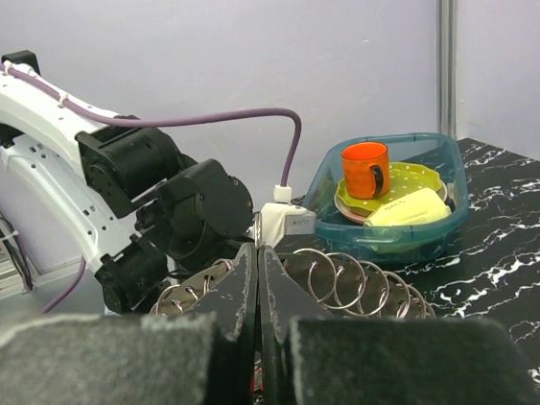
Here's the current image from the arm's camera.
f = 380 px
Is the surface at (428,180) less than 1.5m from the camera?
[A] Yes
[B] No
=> A
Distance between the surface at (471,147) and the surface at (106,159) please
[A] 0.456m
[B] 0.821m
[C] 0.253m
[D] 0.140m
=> B
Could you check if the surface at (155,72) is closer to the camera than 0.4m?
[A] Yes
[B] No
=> B
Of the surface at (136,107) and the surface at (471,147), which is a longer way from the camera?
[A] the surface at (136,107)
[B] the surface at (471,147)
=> B
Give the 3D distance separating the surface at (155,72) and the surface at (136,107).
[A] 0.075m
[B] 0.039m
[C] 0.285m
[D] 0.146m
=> A
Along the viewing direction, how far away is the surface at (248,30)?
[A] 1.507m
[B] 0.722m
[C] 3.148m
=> B
